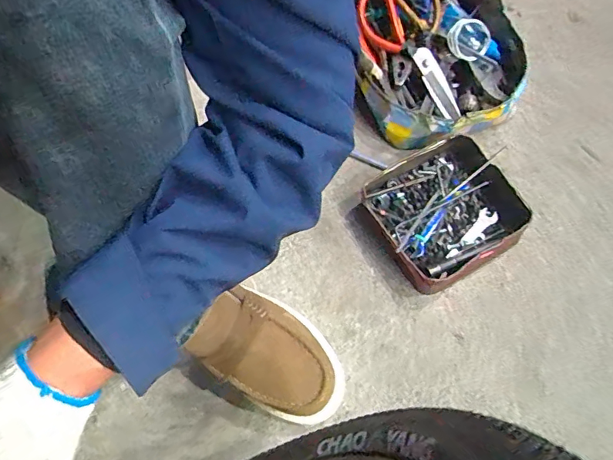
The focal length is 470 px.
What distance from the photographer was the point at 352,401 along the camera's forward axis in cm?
53.8

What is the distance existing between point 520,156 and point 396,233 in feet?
0.669

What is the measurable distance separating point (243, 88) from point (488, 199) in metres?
0.399

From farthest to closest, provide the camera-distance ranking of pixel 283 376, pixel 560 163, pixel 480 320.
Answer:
pixel 560 163 → pixel 480 320 → pixel 283 376

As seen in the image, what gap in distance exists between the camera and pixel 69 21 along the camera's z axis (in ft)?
0.538

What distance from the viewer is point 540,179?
1.971ft

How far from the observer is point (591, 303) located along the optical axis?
53.4cm

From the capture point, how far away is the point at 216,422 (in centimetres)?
53.6

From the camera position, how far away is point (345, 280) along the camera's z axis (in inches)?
22.99

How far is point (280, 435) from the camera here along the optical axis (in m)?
0.522

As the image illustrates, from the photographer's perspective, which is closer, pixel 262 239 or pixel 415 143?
pixel 262 239

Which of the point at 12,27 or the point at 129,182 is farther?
the point at 129,182

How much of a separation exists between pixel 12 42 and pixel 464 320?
50.6 centimetres

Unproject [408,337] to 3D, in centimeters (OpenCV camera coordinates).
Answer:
(11.8, 12.5, 54.8)

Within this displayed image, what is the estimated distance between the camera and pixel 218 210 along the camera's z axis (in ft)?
0.897

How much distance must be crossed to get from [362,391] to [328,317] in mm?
94

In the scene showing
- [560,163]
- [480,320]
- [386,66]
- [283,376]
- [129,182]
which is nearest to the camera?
[129,182]

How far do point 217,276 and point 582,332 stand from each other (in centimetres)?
43.2

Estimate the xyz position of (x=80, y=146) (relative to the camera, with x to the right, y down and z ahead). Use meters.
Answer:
(-0.103, -0.038, 0.213)

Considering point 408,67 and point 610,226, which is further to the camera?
point 408,67

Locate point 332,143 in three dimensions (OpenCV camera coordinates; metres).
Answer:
(0.017, -0.055, 0.298)

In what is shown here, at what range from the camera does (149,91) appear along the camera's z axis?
216mm

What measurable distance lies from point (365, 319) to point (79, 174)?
405 millimetres
